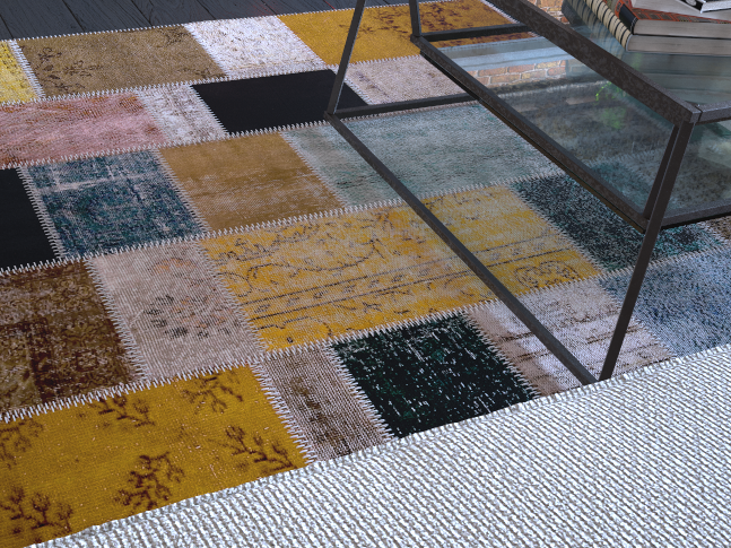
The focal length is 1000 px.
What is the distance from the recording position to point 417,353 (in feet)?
4.53

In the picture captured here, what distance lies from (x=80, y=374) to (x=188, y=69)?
3.12 ft

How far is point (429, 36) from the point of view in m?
1.77

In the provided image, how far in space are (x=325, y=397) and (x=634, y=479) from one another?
0.63 m

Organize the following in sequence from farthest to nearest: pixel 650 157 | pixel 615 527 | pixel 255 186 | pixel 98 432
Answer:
pixel 255 186, pixel 650 157, pixel 98 432, pixel 615 527

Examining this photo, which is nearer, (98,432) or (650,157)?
(98,432)

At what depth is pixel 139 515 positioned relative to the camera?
2.20ft

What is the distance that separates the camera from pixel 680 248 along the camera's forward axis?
1688 mm

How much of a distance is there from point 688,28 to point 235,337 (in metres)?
0.70

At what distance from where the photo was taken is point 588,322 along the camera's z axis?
1485mm

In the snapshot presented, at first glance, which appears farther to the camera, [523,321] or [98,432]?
[523,321]

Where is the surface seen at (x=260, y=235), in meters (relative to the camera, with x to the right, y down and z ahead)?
(-0.17, -0.06, 1.58)

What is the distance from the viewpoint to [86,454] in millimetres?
1156

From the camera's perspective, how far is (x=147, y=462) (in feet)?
3.80

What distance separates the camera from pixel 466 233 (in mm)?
1652

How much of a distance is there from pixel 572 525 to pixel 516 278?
0.92 m

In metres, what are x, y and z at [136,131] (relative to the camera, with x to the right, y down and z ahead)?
(-0.41, -0.26, 1.81)

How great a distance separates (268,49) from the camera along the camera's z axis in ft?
7.14

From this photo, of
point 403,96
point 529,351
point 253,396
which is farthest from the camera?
point 403,96

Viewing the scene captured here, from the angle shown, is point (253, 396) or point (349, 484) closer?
point (349, 484)

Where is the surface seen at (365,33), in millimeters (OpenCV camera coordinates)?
(-1, -544, 2306)

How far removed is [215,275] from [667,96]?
26.6 inches

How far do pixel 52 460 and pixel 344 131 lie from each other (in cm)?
91
